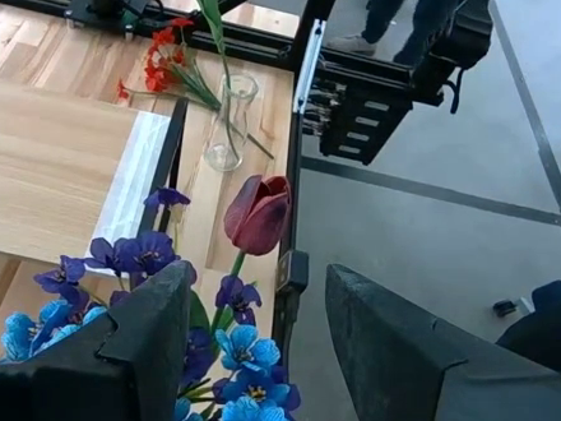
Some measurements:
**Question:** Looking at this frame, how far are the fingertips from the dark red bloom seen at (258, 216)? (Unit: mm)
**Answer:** 116 mm.

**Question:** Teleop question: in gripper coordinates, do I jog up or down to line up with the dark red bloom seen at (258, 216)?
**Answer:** Down.

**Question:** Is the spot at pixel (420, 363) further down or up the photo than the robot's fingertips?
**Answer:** Down.

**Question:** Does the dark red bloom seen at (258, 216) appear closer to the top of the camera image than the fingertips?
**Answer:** Yes.

